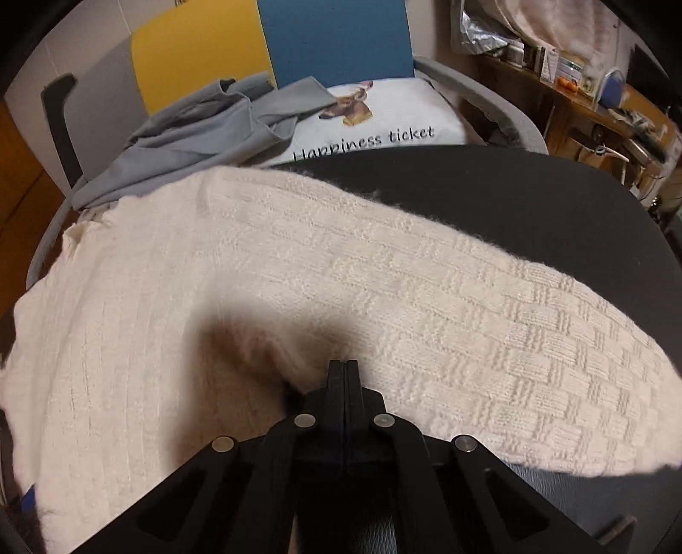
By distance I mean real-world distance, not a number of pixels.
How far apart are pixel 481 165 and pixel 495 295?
0.17 m

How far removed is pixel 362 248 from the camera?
0.518ft

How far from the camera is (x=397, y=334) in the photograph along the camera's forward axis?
0.13 meters

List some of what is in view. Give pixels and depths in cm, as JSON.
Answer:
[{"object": "dark counter", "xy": [533, 200], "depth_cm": 18.8}]

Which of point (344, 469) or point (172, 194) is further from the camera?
point (172, 194)

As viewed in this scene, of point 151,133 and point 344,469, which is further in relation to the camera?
point 151,133

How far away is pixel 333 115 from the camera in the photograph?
16.88 inches

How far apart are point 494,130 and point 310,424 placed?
0.52m

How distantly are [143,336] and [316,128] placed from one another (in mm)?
464

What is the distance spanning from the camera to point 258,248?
16.4 centimetres

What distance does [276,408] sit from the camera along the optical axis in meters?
0.12

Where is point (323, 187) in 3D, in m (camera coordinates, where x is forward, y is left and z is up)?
(0.179, 0.012, 0.080)

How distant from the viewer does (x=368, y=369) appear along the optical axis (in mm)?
123

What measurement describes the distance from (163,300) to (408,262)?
6.45 inches

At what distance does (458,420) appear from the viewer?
10.8 cm

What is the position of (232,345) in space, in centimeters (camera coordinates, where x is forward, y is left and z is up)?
(13.1, 5.8, -2.6)

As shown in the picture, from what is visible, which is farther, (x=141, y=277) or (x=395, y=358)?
(x=141, y=277)

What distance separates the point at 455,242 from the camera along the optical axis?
0.16m
